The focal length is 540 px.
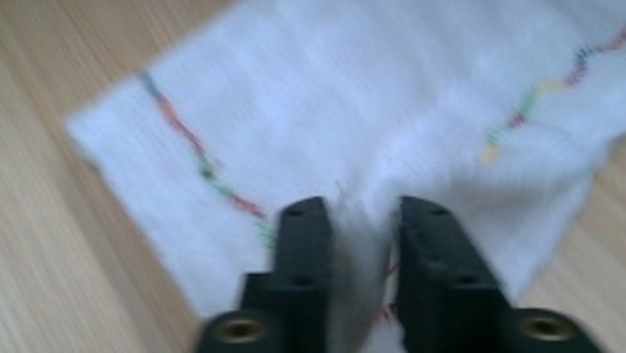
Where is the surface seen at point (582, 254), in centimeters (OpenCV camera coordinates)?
(8.9, 2.6, 17.6)

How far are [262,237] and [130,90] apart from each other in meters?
0.069

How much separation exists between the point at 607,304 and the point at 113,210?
0.518 ft

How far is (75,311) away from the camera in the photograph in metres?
0.149

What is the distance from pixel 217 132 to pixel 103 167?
38 millimetres

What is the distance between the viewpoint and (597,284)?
171mm

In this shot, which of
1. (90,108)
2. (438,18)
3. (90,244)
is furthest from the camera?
(438,18)

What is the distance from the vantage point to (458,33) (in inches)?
8.38

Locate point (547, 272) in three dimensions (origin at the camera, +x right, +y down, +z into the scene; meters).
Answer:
(0.076, 0.031, 0.172)

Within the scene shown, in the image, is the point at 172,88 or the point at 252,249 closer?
the point at 252,249

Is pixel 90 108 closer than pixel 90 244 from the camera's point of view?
No

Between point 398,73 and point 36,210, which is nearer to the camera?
point 36,210

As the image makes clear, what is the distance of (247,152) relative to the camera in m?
0.178

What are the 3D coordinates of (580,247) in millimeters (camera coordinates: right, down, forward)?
(89, 24, 177)

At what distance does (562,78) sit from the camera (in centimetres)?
21.2

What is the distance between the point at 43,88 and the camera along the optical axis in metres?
0.184

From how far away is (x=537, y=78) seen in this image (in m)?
0.210

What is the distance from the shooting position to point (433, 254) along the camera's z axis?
84mm

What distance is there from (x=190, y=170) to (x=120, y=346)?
58 mm

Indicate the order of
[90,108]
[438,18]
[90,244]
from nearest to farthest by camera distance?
[90,244], [90,108], [438,18]

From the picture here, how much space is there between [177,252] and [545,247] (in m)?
0.118

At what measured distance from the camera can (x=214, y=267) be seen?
15.9 centimetres

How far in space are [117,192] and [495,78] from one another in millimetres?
142
